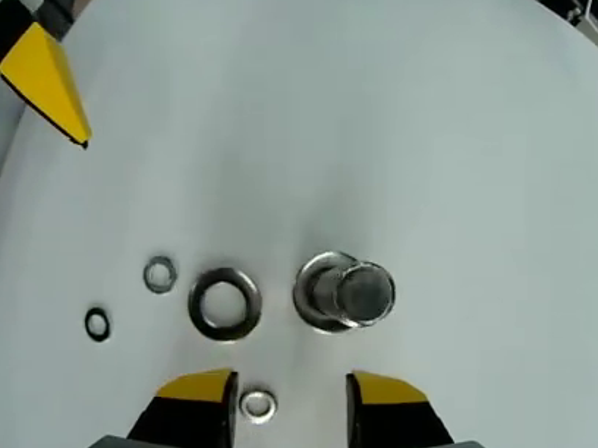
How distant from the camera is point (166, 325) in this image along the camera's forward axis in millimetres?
136

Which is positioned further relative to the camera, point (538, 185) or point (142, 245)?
point (538, 185)

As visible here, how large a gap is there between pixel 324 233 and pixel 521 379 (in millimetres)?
154

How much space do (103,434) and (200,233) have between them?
5.15 inches

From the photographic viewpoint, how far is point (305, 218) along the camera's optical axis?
0.493 feet

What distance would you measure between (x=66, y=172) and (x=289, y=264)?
14.6 cm

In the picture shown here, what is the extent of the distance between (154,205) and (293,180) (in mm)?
73

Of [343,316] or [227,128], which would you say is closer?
[343,316]

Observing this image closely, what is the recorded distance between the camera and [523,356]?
0.140 meters

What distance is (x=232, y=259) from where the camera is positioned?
0.144 m

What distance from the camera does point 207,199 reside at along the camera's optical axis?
0.150 m

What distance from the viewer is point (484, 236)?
15.4cm

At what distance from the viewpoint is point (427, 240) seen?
151 mm

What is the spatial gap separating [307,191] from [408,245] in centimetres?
5.8

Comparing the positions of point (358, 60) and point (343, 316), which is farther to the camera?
point (358, 60)

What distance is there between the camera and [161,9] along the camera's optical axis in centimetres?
18.1

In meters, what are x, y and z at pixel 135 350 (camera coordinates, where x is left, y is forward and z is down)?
(0.082, 0.132, 0.063)

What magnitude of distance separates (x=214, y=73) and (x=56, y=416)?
233 mm

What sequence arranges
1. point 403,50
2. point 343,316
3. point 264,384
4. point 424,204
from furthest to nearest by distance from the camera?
point 403,50
point 424,204
point 264,384
point 343,316

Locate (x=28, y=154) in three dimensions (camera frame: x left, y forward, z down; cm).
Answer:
(18.6, 15.2, -5.2)

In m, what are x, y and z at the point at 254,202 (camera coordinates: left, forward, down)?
(0.022, 0.151, -0.010)

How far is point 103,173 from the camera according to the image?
0.151m

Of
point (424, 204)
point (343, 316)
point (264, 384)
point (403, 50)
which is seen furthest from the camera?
point (403, 50)
